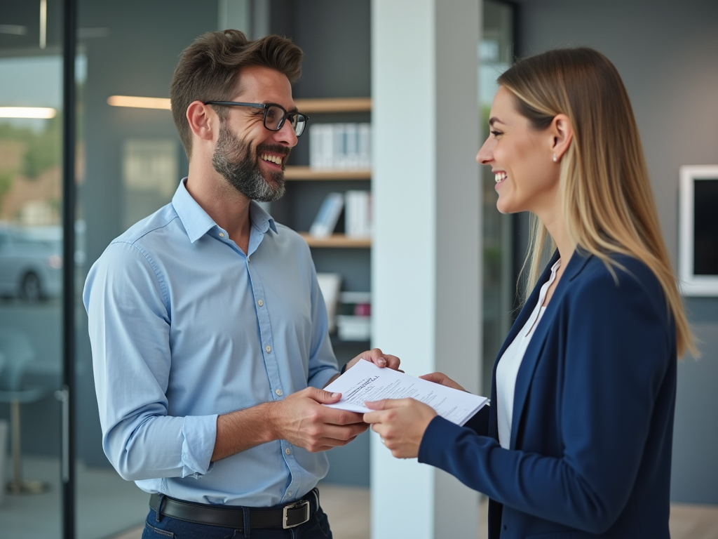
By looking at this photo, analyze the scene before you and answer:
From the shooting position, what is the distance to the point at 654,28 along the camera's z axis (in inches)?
193

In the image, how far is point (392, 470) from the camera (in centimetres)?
314

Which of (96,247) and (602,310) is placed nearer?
(602,310)

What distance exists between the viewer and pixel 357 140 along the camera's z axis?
16.3 feet

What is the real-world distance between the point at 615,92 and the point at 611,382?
554mm

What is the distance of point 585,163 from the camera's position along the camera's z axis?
1.33 metres

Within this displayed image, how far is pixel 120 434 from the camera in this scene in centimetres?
151

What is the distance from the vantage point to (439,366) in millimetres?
3074

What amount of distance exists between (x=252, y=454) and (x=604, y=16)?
4427mm

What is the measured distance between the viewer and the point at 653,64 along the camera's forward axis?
4918 millimetres

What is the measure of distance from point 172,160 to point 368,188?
1426mm

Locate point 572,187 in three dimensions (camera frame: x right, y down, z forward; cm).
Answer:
(39, -15, 134)

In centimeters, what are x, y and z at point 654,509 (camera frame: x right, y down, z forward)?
(51, 42, 127)

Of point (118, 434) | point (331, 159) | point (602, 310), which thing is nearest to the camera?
point (602, 310)

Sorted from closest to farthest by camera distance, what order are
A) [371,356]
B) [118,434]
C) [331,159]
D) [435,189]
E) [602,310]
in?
[602,310] < [118,434] < [371,356] < [435,189] < [331,159]

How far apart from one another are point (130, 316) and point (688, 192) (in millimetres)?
4301

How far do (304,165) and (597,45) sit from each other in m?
2.20

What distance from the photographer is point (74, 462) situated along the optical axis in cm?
378

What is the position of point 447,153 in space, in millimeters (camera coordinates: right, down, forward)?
(378, -494, 3096)

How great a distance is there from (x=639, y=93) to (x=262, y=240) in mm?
3921

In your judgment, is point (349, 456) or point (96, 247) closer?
point (96, 247)

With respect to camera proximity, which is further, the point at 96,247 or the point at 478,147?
the point at 96,247

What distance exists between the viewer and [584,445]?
45.6 inches
